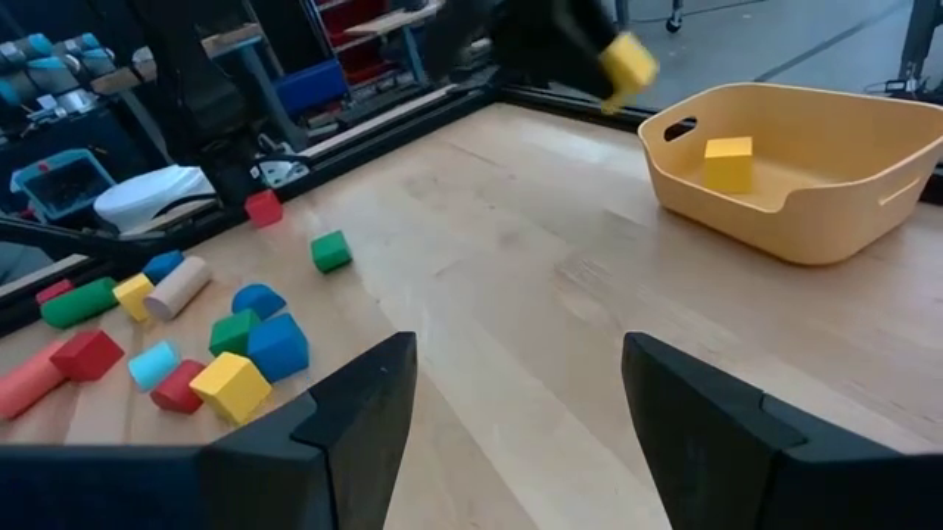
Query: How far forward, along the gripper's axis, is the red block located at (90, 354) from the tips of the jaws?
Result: 9.4 in
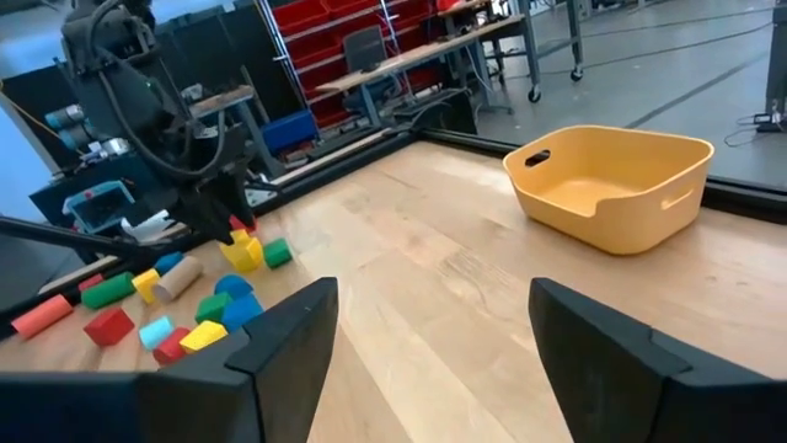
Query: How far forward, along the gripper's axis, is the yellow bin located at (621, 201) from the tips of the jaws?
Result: 6.7 in
